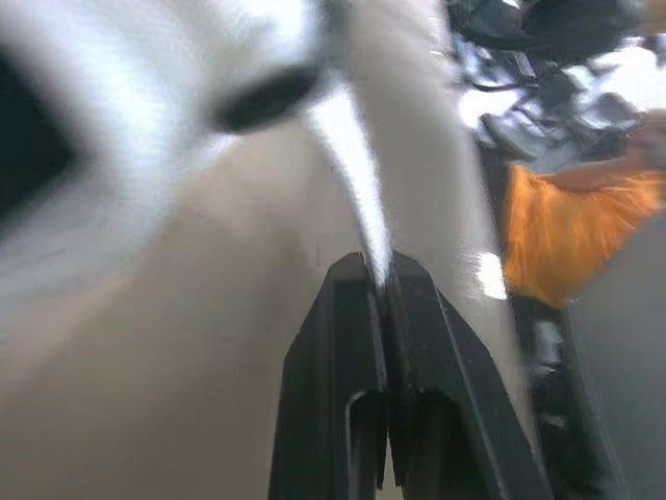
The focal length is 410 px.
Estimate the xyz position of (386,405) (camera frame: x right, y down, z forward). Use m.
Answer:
(0.007, 0.023, 0.060)

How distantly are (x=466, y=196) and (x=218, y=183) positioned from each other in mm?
168

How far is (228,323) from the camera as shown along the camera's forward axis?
108 mm

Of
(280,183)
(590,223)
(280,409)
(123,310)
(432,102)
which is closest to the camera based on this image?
(280,409)

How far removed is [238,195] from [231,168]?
0.01 meters

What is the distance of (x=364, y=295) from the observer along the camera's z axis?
2.79 inches

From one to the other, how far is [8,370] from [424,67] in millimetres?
326

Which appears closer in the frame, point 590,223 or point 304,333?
point 304,333

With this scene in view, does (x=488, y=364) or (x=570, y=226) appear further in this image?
(x=570, y=226)

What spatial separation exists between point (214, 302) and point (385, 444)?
0.06 metres

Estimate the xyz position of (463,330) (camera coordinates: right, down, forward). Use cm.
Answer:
(2.1, 1.3, 6.7)

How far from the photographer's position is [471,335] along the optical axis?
0.219 feet

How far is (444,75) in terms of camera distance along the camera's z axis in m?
0.34

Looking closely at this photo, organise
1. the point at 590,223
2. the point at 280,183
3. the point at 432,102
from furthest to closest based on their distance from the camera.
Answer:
the point at 590,223 → the point at 432,102 → the point at 280,183

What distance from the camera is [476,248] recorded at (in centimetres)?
22.1

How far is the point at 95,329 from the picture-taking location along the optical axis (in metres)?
0.09

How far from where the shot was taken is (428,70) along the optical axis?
326 millimetres

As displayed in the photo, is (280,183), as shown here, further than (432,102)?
No

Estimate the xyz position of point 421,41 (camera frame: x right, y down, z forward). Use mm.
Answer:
(70, -171, 340)

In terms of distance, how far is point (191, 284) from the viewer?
0.11 m

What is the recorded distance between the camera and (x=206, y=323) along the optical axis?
0.10 meters

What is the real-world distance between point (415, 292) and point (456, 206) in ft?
0.57

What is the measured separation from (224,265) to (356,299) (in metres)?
0.06
